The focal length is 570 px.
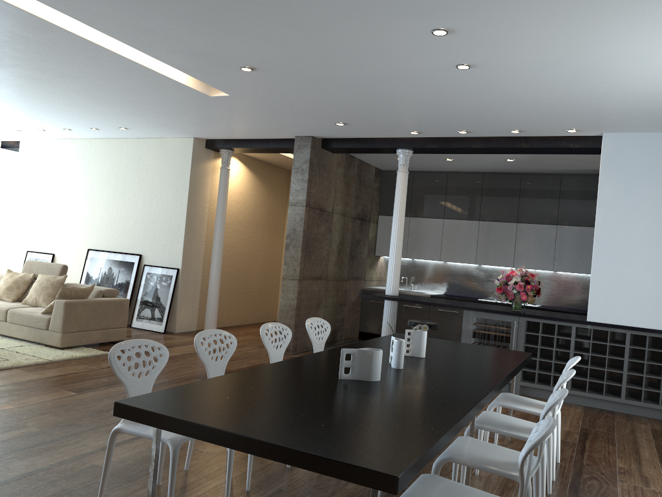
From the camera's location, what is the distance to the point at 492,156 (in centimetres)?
814

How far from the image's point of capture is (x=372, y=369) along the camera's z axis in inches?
122

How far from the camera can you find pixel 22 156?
34.3 ft

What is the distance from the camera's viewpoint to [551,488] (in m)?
3.77

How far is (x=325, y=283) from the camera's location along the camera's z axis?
855cm

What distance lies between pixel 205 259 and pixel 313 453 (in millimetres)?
7594

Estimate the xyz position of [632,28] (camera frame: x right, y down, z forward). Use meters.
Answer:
(1.92, -1.39, 3.64)

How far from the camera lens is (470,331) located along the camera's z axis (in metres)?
6.82

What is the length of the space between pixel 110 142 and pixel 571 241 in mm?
7561

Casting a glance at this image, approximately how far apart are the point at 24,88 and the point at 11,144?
5107mm

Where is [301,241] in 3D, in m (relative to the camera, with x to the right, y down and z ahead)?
(-0.40, -0.09, 7.82)

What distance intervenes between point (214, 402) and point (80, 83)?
5044mm

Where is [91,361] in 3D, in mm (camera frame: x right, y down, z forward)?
(-2621, 1234, 6273)

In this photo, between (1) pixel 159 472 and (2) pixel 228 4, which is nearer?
(1) pixel 159 472

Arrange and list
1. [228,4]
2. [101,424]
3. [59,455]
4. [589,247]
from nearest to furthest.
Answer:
[59,455]
[228,4]
[101,424]
[589,247]

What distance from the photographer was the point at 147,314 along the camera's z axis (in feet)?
28.8

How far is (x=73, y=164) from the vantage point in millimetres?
9859

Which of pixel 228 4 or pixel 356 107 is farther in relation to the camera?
pixel 356 107

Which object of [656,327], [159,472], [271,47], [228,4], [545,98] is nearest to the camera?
[159,472]

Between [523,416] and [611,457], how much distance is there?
3.65 ft

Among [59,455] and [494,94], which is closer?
[59,455]

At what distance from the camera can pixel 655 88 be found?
4714mm

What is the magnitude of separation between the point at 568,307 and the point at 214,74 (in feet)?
21.8
